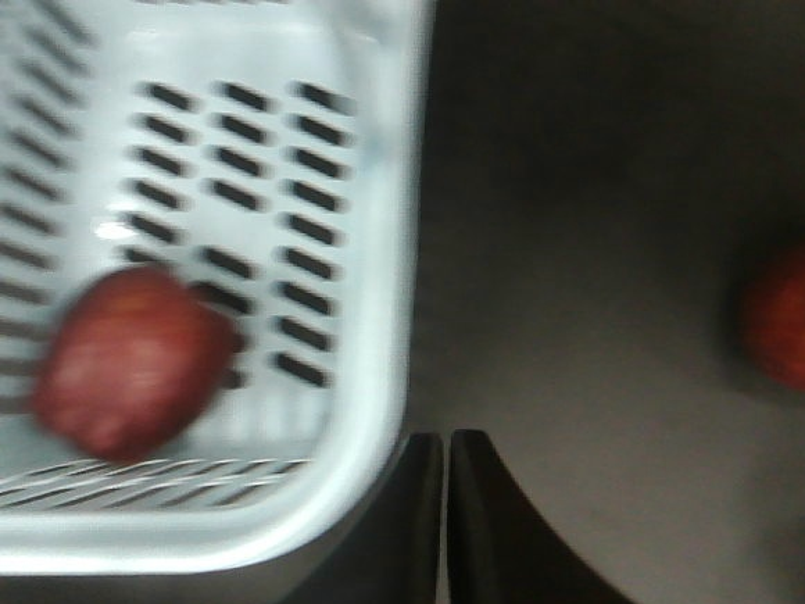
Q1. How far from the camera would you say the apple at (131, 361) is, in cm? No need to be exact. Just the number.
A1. 28

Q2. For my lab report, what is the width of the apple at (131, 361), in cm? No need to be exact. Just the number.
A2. 7

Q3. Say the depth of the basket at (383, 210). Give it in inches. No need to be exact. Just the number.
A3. 9

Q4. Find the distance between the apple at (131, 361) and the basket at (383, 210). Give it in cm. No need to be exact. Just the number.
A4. 14

